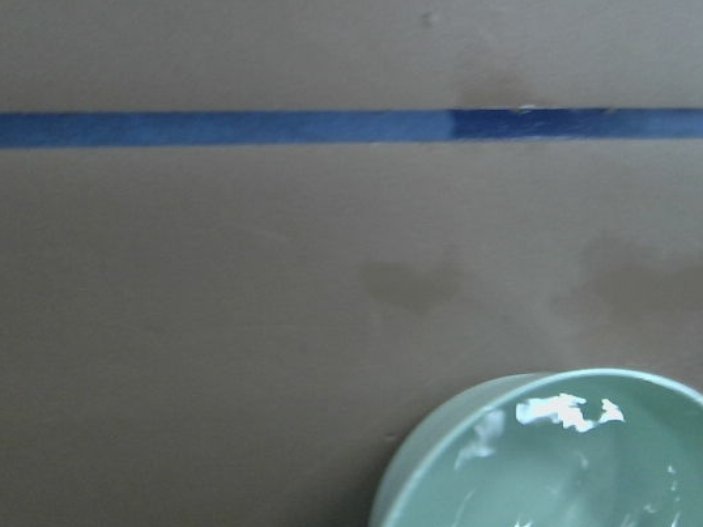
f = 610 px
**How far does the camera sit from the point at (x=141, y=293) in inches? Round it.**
7 in

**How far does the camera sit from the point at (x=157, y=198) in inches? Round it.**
7 in

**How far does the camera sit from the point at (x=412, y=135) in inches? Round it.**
7 in

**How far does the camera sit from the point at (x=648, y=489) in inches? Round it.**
8 in

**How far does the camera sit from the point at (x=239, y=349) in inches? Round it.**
7 in

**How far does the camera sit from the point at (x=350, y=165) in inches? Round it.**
7 in

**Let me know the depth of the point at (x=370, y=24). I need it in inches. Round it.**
7 in

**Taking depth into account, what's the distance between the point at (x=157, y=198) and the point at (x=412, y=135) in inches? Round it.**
3 in

